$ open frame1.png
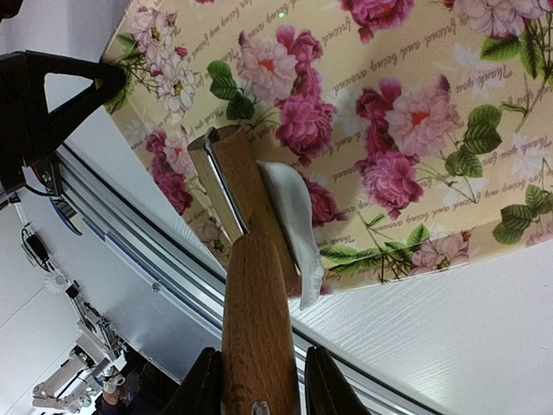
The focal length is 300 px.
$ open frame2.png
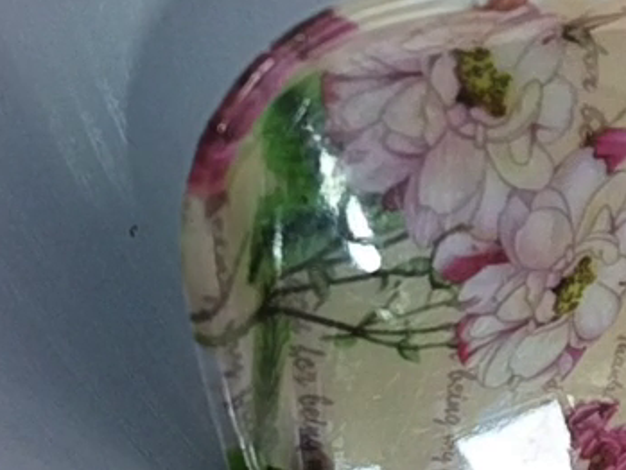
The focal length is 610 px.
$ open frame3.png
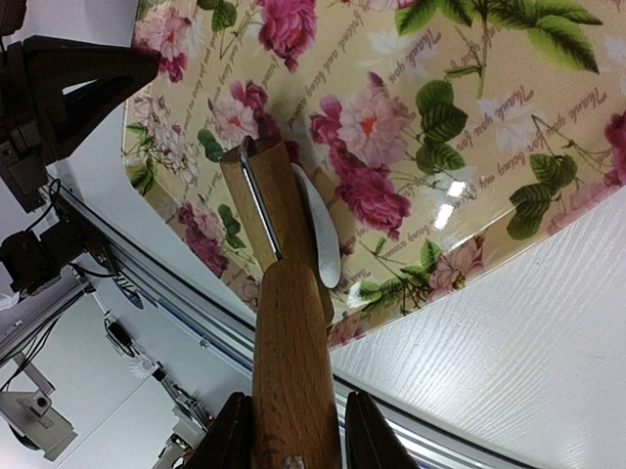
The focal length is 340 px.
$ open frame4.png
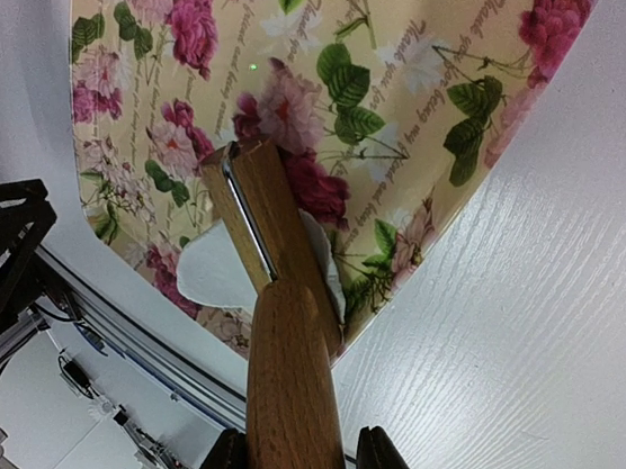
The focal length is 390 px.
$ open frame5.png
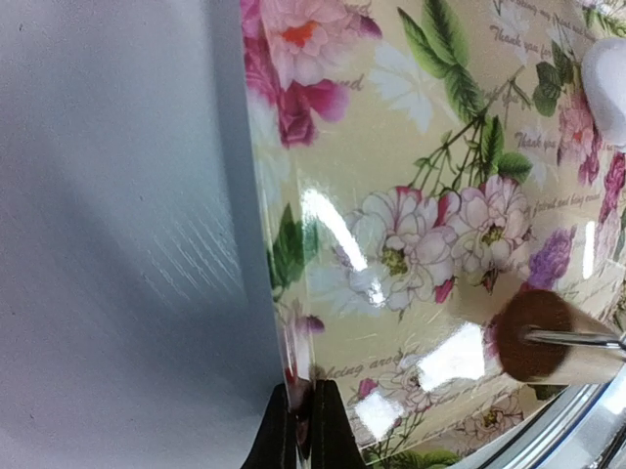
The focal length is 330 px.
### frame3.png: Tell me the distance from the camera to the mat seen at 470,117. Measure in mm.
102 millimetres

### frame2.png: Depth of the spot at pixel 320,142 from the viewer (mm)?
68 millimetres

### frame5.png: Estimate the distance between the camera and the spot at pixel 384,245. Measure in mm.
85 millimetres

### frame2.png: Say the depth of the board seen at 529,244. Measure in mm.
82 millimetres

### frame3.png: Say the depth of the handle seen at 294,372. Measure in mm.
87 millimetres

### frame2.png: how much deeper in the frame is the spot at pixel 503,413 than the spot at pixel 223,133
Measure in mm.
32 millimetres

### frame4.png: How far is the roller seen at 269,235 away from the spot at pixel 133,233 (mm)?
149 millimetres

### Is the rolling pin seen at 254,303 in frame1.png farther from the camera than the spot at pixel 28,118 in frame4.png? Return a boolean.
false

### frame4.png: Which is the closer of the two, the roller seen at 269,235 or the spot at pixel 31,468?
the roller seen at 269,235

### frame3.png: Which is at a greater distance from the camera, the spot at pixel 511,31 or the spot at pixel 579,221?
the spot at pixel 579,221

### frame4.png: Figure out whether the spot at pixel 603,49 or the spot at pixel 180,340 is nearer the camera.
the spot at pixel 603,49

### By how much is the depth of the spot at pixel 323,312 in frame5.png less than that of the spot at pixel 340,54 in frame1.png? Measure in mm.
21 millimetres

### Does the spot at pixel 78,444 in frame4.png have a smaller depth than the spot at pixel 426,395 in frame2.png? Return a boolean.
false

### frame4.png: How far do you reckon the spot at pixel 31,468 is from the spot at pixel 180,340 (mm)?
1715 millimetres

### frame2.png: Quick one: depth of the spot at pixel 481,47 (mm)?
67 millimetres

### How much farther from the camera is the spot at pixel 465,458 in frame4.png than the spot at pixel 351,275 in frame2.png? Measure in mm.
132 millimetres

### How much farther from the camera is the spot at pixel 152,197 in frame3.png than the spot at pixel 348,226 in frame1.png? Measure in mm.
92 millimetres

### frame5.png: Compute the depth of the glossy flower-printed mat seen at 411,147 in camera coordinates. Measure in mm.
81 millimetres

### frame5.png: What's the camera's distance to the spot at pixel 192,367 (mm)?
82 millimetres

